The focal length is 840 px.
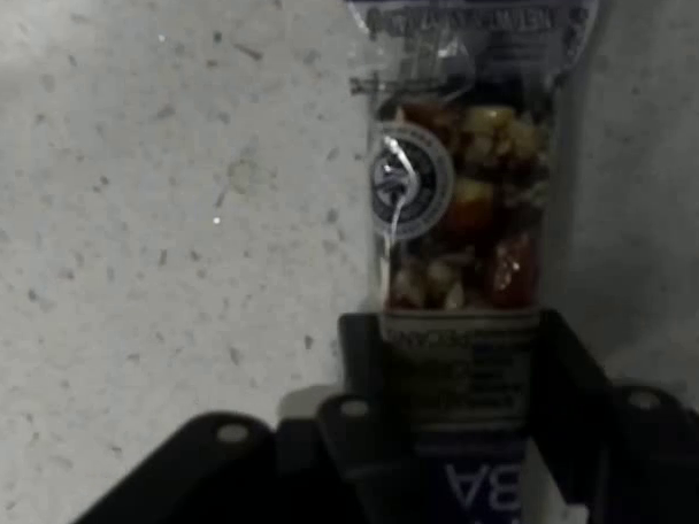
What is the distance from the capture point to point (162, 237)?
17.4cm

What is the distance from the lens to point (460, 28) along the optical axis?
0.453ft

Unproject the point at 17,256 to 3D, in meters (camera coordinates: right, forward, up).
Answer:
(-0.071, 0.175, 0.001)

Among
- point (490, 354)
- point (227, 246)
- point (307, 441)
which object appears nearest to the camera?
point (307, 441)

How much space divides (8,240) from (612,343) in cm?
12.9

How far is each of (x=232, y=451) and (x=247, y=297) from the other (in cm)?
6.6

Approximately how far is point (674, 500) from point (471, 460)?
0.062 m

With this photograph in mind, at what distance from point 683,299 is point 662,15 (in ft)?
0.185

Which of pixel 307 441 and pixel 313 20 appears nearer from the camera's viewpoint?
pixel 307 441

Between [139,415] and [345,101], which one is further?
[139,415]

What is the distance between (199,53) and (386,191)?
1.94 inches

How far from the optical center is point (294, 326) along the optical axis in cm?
17.9

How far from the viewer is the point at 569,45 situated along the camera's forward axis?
0.461 feet

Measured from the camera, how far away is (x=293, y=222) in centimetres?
17.2

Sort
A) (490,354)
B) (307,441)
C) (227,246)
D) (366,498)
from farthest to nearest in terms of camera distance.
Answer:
(227,246)
(490,354)
(307,441)
(366,498)

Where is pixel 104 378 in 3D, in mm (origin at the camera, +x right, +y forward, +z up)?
(-55, 183, -26)

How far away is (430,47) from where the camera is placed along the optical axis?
0.455ft

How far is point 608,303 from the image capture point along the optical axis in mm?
176

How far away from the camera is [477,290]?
149mm

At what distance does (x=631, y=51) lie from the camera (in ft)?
0.529

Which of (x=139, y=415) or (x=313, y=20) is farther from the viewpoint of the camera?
(x=139, y=415)

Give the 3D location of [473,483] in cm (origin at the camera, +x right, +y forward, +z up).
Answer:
(2.3, 15.8, -4.1)

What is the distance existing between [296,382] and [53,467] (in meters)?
0.061
